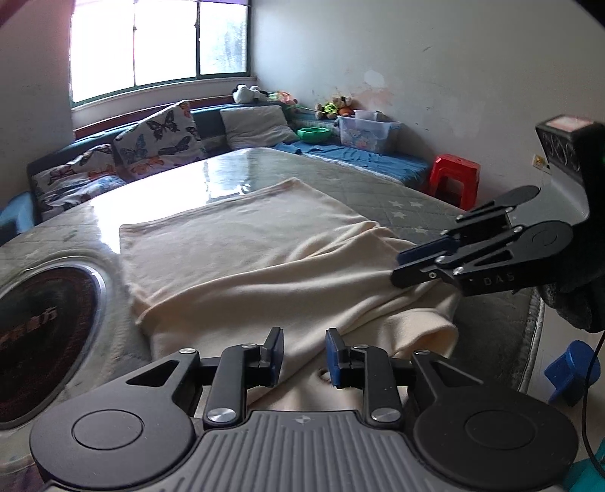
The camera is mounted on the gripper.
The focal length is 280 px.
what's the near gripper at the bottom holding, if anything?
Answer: Nothing, jaws are open
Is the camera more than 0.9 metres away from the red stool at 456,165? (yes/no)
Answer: yes
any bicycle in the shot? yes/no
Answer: No
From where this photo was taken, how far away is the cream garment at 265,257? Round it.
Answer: roughly 0.3 metres
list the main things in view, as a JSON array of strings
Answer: ["cream garment", "table", "two grippers", "sofa", "cushions", "window", "stuffed toys", "clear plastic bin", "green basin", "red stool"]
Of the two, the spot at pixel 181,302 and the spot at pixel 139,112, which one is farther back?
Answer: the spot at pixel 139,112
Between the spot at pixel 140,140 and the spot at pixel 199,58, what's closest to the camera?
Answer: the spot at pixel 140,140
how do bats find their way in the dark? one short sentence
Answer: Most bats use echolocation, making high-pitched calls and listening for the echoes.
